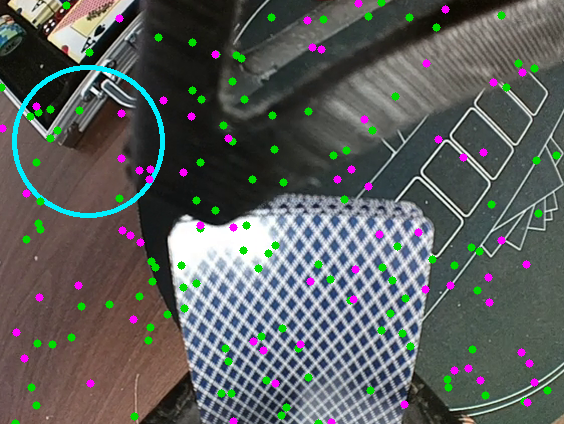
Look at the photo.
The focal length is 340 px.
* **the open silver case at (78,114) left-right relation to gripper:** Left
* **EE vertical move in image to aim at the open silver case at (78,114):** Up
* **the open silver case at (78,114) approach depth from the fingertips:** 149 millimeters
